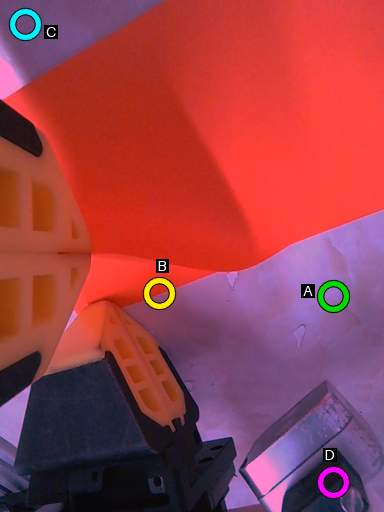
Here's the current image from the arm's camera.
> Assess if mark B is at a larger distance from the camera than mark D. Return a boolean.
True
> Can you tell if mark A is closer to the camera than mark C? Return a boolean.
False
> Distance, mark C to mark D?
6.3 inches
